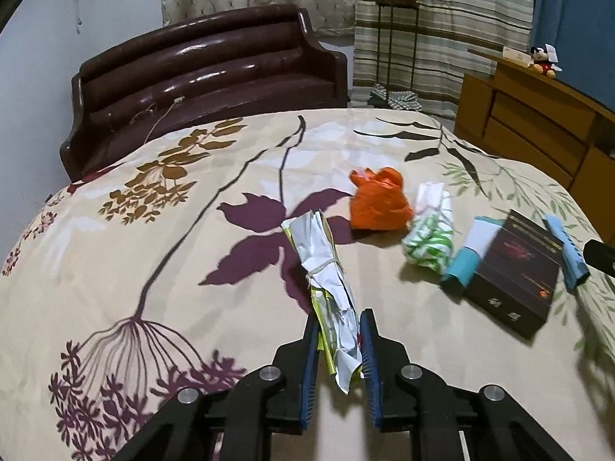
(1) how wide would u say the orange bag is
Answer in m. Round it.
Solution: 0.04 meters
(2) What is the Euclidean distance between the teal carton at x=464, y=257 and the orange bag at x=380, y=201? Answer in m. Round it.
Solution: 0.06 meters
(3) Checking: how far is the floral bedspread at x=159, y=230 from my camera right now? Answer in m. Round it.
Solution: 0.19 meters
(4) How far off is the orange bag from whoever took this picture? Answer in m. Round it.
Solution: 0.17 meters
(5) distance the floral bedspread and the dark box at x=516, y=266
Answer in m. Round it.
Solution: 0.27 meters
